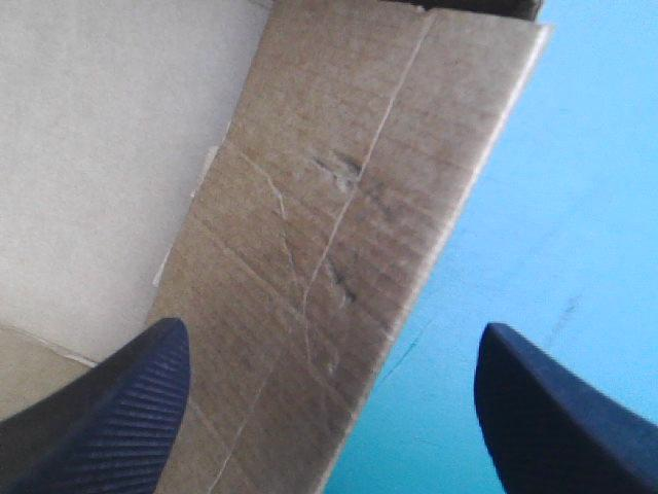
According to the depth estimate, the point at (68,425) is 74 mm from the camera.
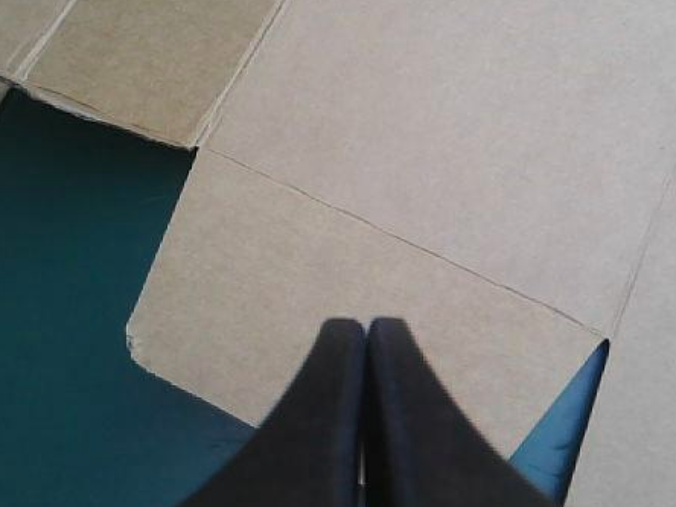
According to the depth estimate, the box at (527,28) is 322 mm from the camera.
